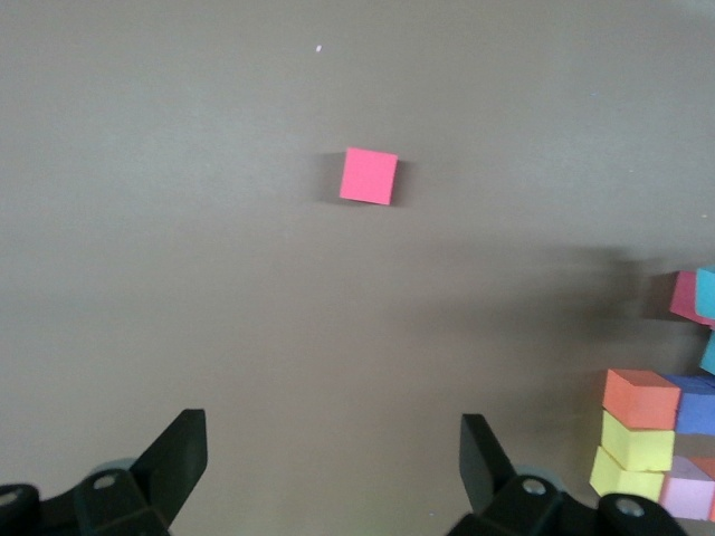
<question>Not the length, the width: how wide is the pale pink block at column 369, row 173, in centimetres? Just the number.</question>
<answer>6.1</answer>
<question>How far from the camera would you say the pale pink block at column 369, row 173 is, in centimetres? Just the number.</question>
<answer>51.6</answer>
